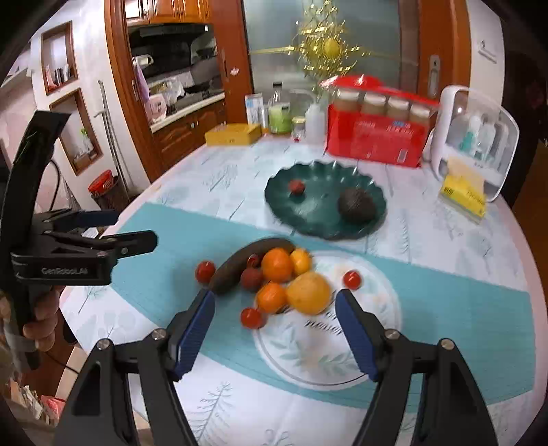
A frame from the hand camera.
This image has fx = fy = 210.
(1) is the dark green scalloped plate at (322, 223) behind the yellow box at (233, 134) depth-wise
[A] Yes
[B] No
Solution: [B] No
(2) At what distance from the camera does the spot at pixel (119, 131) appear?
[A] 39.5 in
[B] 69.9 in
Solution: [A] 39.5 in
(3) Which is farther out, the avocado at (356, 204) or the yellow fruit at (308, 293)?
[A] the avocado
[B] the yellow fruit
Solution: [A] the avocado
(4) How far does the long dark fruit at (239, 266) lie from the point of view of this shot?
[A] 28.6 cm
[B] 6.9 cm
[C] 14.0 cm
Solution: [A] 28.6 cm
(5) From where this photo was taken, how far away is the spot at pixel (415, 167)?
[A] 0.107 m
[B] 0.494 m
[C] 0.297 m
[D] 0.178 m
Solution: [B] 0.494 m
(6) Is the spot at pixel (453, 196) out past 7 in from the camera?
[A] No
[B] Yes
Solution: [B] Yes
